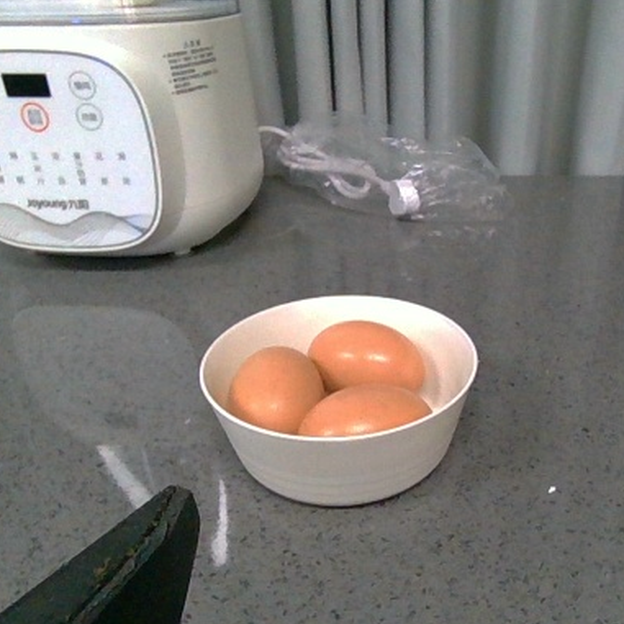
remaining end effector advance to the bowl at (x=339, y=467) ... 11.4 cm
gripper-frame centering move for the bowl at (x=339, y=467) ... left 3.0 cm; down 8.7 cm
